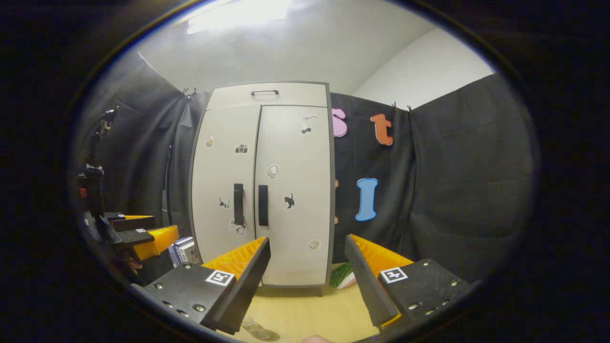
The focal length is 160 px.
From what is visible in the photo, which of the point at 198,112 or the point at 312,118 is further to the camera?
the point at 198,112

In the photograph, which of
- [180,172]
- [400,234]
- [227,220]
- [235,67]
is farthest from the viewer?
[235,67]

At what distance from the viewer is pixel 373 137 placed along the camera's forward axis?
3.152 feet

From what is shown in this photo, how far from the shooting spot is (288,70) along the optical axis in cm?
166.1

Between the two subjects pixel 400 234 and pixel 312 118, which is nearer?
pixel 312 118

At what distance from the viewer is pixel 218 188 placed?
1.511ft

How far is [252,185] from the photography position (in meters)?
0.490

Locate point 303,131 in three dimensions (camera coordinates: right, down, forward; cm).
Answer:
(-0.9, -17.8, 52.2)

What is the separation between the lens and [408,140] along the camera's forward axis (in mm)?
984

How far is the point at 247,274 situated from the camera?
0.254 ft

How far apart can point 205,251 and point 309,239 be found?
1.367 feet

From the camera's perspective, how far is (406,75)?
103.1cm

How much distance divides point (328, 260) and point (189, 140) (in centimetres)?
99.2

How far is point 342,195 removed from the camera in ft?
2.945

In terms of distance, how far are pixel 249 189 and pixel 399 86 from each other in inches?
71.34

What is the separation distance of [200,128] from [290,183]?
1.325ft

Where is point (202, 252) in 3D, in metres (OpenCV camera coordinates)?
(-0.404, 0.341, 0.421)

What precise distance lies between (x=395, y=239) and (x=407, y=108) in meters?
1.293

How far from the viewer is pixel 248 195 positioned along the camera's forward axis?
48.5 centimetres

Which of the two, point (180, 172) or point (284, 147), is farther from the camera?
point (180, 172)

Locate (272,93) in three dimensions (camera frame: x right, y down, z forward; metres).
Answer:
(-0.136, -0.380, 0.530)

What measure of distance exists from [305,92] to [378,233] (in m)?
1.047

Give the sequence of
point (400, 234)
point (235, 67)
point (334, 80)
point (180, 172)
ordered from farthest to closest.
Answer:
point (334, 80), point (235, 67), point (400, 234), point (180, 172)
